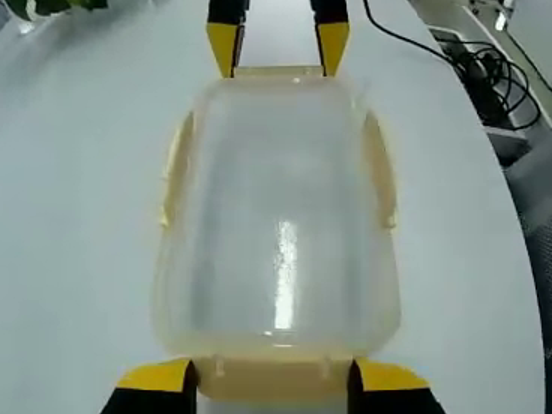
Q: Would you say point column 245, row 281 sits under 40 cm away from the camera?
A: yes
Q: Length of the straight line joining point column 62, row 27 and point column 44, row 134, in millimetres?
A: 404 mm
